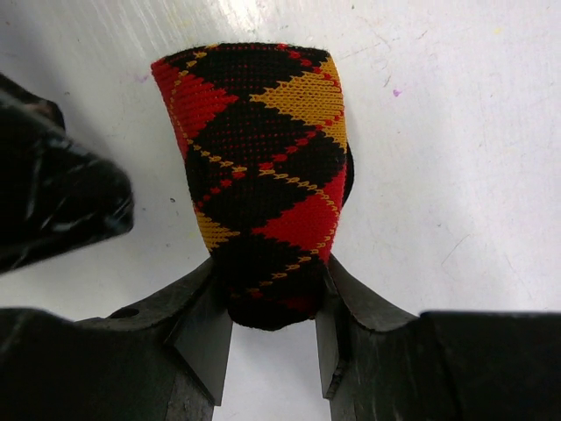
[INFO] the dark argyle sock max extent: 7.9 cm
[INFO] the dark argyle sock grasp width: 4.9 cm
